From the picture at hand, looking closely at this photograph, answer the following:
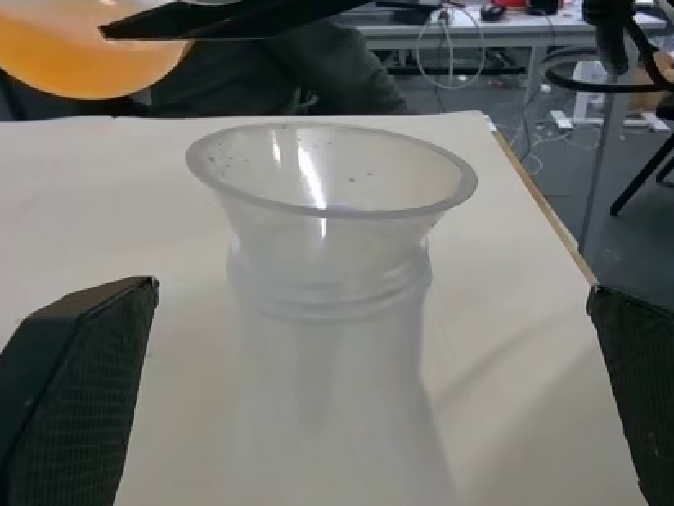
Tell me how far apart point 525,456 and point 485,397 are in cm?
3.6

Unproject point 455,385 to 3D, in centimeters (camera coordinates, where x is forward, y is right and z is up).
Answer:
(29.2, 5.3, -6.0)

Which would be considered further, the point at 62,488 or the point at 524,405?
the point at 524,405

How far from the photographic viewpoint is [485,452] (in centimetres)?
25.8

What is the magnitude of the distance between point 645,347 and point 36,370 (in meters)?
0.075

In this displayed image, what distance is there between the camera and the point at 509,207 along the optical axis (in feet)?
1.564

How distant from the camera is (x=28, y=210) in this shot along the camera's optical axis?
479 millimetres

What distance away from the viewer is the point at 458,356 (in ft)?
1.022

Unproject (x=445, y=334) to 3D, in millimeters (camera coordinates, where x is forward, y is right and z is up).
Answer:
(325, 54, -41)

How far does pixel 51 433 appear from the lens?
0.063 meters

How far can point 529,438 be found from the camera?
26.7 centimetres

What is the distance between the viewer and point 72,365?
68 millimetres

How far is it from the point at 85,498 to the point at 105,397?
1.2 cm

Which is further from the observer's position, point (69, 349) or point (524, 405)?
point (524, 405)

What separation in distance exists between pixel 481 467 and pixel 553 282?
0.538 ft

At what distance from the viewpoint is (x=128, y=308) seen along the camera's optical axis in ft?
0.291

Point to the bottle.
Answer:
[332, 410]
